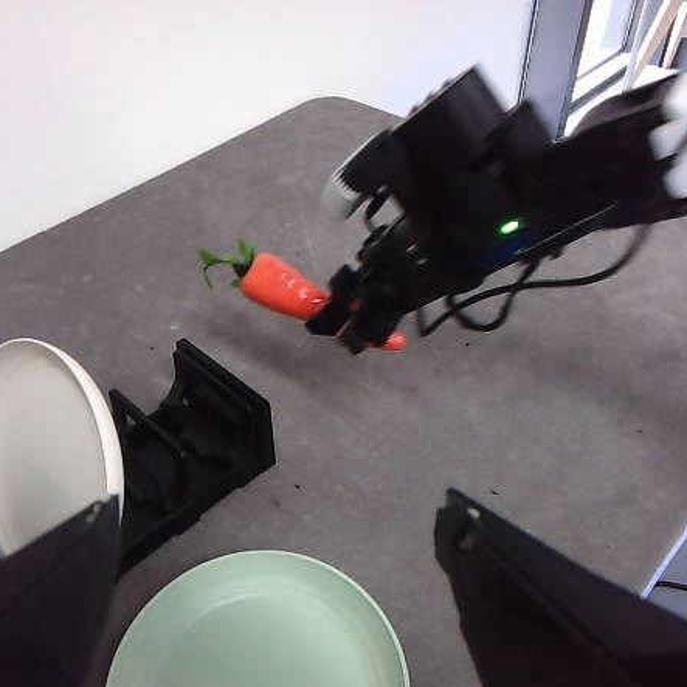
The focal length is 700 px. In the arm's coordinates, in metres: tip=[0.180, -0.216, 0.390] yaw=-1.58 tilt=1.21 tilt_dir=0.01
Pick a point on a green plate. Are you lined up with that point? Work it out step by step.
Green plate: pixel (261, 647)
Going straight down, the gripper lands: below the picture
Error right in the picture ≈ -0.031 m
Error up in the picture ≈ 0.169 m
Picture right, in the arm's axes = (cos(yaw), sin(yaw)) = (cos(-1.58), sin(-1.58)) = (-0.009, -1.000)
Picture up, in the arm's axes = (-sin(yaw), cos(yaw)) = (1.000, -0.009)
Move = error right · picture right + error up · picture up = -0.031 · (-0.009, -1.000) + 0.169 · (1.000, -0.009) = (0.169, 0.029) m
New position = tip + move = (0.180, -0.216) + (0.169, 0.029) = (0.349, -0.187) m
Length of the move = √(0.169² + 0.029²) = 0.171 m
Lined up (within 0.02 m)? 0.171 ≥ 0.02, so no
